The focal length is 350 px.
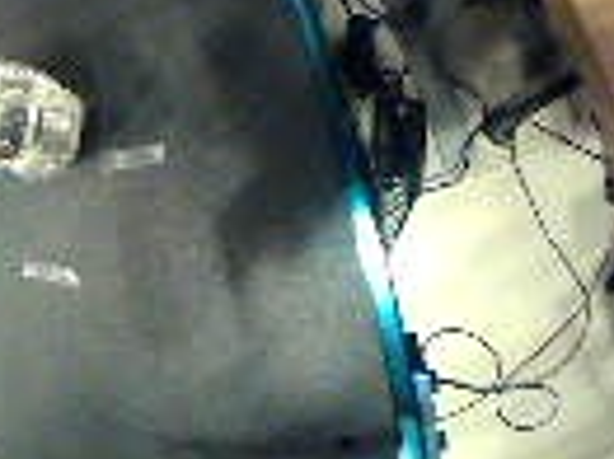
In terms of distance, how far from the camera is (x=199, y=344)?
181 mm

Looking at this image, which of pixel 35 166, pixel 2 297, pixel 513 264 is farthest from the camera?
pixel 513 264

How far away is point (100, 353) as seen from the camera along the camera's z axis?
192mm

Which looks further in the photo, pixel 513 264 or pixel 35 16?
pixel 513 264

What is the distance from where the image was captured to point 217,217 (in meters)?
0.168

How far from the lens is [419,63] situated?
82.7 centimetres

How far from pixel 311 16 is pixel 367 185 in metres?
0.090

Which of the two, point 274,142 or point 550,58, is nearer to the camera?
point 274,142

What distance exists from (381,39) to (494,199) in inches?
20.89

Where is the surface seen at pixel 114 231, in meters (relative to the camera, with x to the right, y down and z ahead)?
(-0.099, 0.008, 0.179)

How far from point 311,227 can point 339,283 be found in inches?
1.09

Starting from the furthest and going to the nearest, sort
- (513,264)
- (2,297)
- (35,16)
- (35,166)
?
(513,264) → (2,297) → (35,16) → (35,166)

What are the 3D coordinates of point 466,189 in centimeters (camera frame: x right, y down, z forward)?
(42.4, -7.6, 94.9)

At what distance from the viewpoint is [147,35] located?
0.520ft

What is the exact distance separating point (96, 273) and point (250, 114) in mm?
124

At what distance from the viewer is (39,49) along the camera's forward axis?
0.561 ft

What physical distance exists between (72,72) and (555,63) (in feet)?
3.590

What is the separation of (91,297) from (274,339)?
0.334 ft

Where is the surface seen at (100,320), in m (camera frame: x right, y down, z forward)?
(-0.108, 0.060, 0.189)

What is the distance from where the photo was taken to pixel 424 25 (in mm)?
595

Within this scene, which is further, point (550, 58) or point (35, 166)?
point (550, 58)

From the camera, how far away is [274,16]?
14.8 cm

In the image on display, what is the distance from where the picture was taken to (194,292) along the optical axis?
177mm
